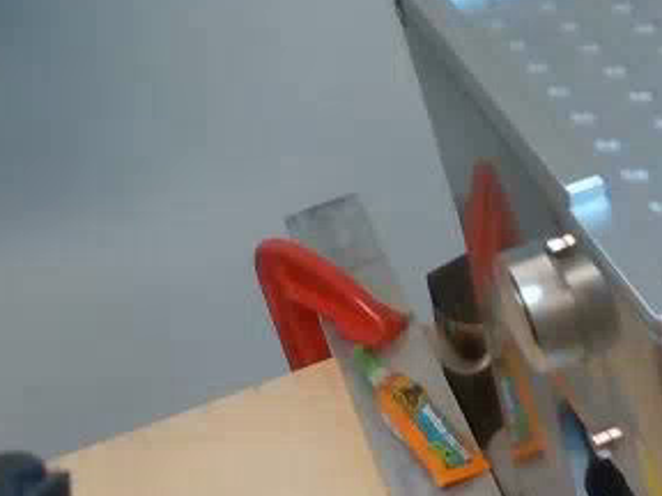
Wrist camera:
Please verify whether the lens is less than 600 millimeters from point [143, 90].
No.
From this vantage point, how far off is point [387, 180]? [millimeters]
Approx. 1415 millimeters.
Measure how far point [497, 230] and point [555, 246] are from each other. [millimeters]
Approx. 101 millimeters.
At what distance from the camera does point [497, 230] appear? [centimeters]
Approx. 47.2 centimeters.
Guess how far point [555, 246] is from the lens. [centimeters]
Approx. 37.2 centimeters.
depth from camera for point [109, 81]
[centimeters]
Approx. 133.8 centimeters.
